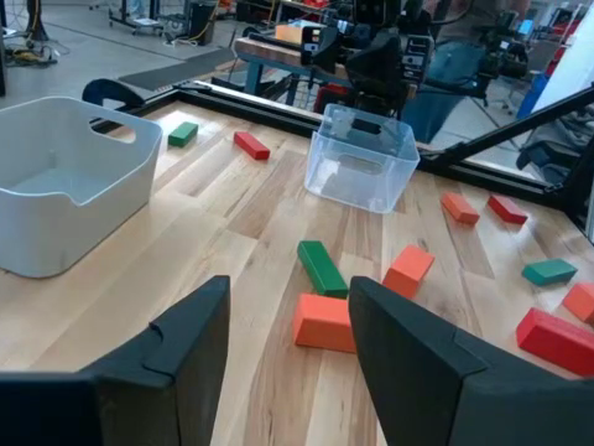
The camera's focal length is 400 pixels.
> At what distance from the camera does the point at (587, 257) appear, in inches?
23 in.
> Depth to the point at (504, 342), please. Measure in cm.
38 cm.
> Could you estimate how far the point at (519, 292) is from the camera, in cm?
46 cm.
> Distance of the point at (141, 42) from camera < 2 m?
No.
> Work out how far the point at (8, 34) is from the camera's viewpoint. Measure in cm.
303 cm.
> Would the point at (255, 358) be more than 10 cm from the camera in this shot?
Yes.
